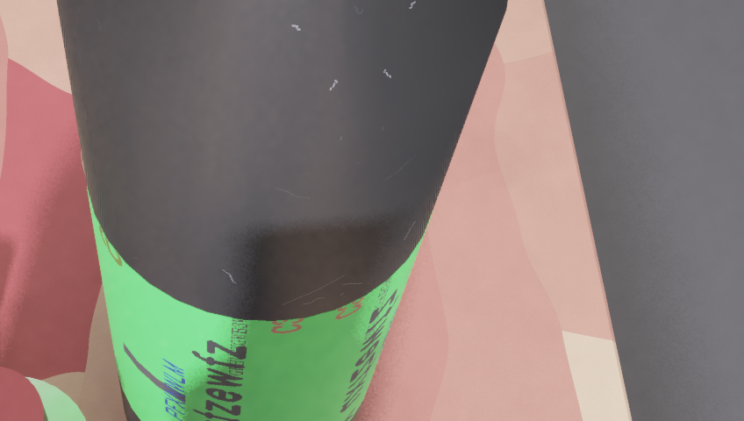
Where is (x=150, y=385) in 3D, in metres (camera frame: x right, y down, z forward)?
(-0.064, 0.051, 0.317)

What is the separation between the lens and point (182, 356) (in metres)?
0.282

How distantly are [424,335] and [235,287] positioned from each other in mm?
199

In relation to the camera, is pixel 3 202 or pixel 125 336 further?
pixel 3 202

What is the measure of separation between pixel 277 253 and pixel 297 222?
0.013 m

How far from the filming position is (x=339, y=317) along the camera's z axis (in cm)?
26.5

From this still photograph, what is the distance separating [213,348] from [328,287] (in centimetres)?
4.2

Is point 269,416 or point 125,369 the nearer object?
point 269,416

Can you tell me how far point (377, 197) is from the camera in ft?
0.716

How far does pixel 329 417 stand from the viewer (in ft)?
1.103

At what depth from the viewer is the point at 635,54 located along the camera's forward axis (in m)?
1.334

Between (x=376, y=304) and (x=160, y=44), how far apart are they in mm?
111

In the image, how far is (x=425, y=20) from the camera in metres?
0.188

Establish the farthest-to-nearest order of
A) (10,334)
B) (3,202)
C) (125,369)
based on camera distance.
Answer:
(3,202) → (10,334) → (125,369)

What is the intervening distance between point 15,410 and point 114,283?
45mm

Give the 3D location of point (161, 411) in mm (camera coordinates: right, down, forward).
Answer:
(-63, 60, 329)

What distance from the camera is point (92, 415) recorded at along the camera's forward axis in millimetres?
396

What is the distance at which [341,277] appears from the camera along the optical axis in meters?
0.244

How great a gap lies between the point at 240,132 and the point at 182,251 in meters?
0.052

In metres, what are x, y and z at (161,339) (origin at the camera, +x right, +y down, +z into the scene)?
(-0.054, 0.033, 0.280)

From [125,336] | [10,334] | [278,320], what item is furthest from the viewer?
[10,334]

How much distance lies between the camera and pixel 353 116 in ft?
0.623

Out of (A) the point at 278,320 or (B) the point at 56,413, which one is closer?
(A) the point at 278,320
